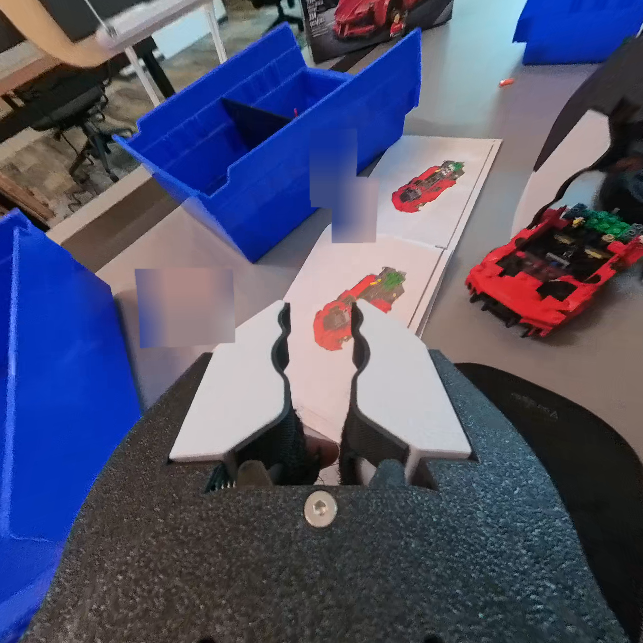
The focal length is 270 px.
From the camera's viewpoint, the closer of the car at (553, 275) and the blue bin at (278, 195) is the car.
The image puts the spot at (310, 72) at a depth of 39.5cm.
Between the spot at (124, 411) and the black mat at (556, 435), the nearer to the camera turns out to be the black mat at (556, 435).
